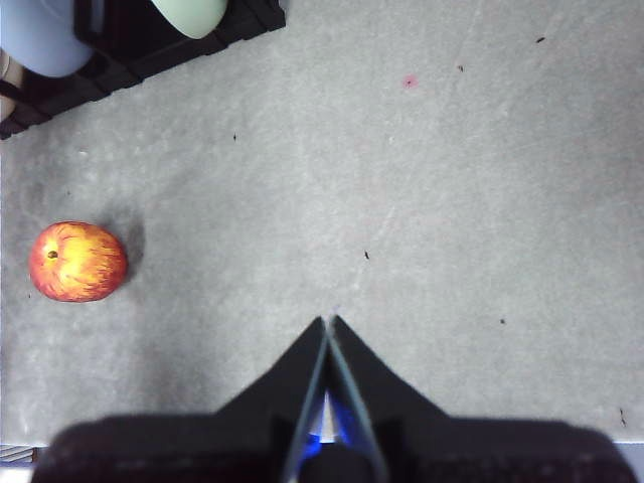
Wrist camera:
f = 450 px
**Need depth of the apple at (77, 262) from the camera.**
About 38.3 centimeters.

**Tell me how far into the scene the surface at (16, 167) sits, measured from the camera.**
About 53.1 centimeters.

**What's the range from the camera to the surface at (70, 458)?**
About 5.2 centimeters.

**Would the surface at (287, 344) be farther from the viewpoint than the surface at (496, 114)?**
Yes.

